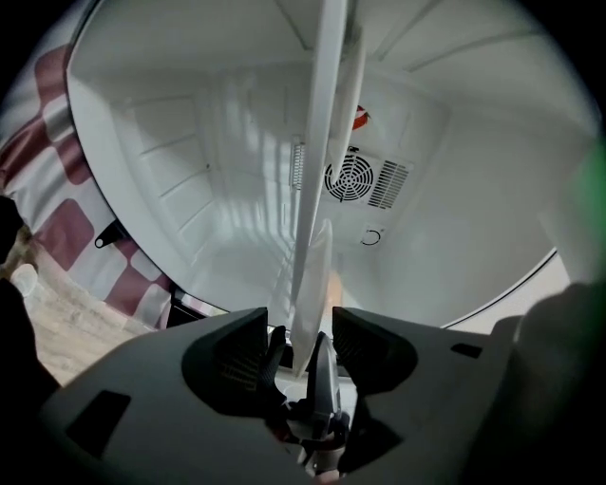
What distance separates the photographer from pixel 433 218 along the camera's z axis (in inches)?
6.71

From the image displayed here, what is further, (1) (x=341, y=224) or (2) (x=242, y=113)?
(1) (x=341, y=224)

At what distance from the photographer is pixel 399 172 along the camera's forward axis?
0.644 feet

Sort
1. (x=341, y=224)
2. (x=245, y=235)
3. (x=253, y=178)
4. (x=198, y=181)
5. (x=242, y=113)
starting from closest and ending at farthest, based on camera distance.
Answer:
1. (x=242, y=113)
2. (x=198, y=181)
3. (x=253, y=178)
4. (x=341, y=224)
5. (x=245, y=235)

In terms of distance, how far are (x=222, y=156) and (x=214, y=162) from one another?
0.069 feet

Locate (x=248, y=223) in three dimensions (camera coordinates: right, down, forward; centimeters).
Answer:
(-13.6, -4.7, 34.3)

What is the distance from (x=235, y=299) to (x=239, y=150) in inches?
10.73

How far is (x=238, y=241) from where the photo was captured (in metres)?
0.33

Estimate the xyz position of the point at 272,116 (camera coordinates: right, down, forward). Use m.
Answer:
(-0.047, -0.192, 0.173)

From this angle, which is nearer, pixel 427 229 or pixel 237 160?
pixel 427 229

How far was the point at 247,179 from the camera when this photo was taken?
0.26 m

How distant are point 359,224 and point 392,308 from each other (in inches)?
7.09

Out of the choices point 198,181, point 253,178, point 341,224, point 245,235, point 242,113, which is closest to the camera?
point 242,113

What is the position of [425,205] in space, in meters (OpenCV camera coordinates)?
(0.201, -0.060, 0.190)

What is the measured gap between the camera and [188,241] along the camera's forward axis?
21.2cm

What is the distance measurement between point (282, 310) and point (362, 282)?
17.3 centimetres

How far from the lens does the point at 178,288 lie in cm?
23.4

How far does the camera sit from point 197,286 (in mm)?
240

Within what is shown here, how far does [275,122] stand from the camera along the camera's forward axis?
0.589ft

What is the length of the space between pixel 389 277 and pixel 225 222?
385 mm

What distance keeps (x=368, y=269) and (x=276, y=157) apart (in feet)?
0.97

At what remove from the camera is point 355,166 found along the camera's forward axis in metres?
0.20

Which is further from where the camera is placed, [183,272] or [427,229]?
[183,272]
